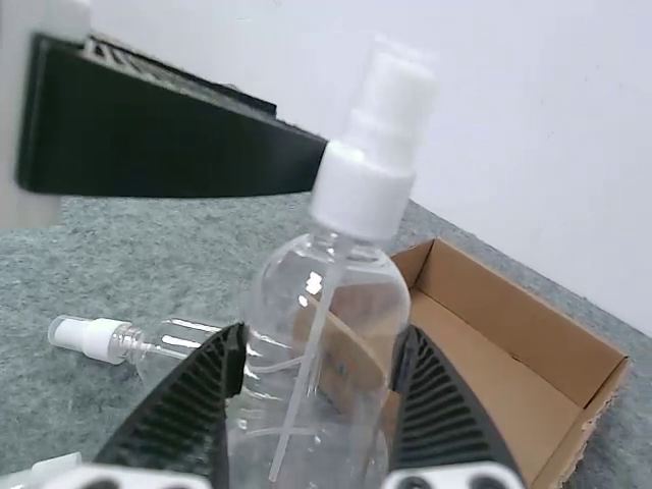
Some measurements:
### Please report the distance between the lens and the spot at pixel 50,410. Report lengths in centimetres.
23.2

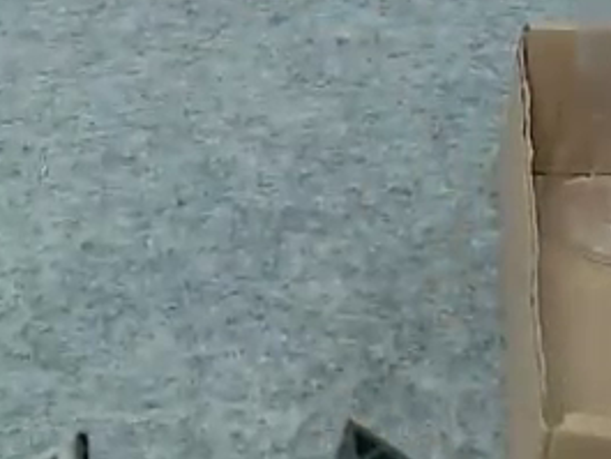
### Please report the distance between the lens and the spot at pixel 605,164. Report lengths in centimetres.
27.6

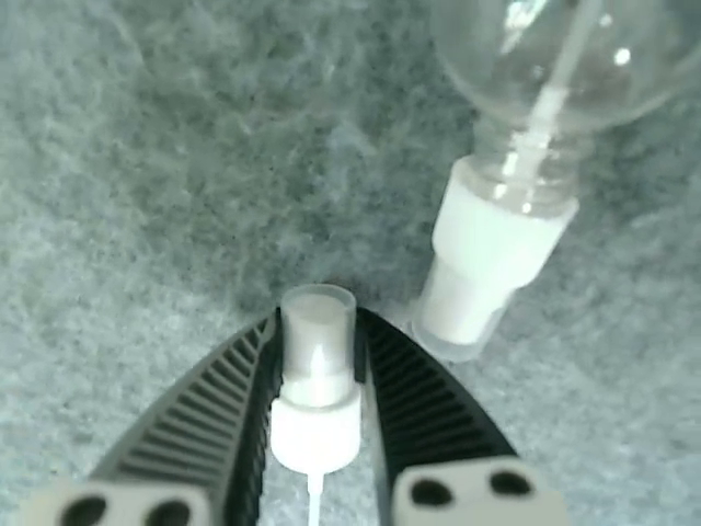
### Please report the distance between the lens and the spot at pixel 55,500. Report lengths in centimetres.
7.0

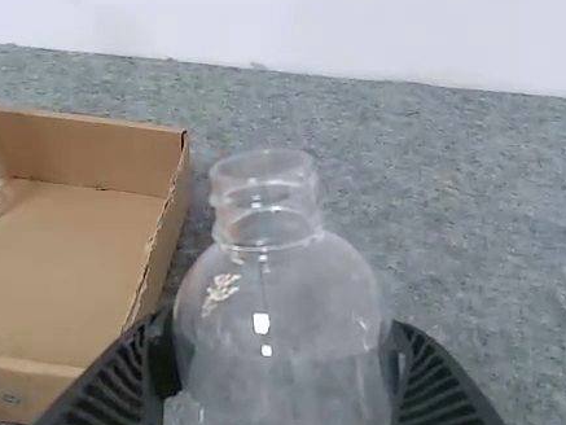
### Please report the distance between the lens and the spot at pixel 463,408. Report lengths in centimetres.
9.4

